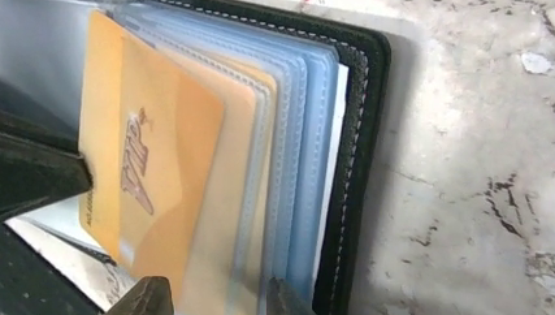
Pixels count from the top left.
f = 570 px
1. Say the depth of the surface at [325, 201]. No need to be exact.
5 inches
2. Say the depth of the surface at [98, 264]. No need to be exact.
9 inches
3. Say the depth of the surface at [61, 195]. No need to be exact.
7 inches
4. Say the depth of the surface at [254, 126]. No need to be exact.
5 inches
